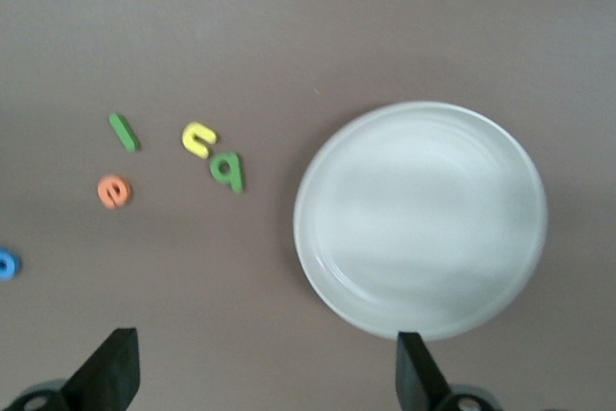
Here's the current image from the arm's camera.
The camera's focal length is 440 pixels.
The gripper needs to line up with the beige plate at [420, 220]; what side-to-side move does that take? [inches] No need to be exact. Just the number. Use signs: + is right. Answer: +4
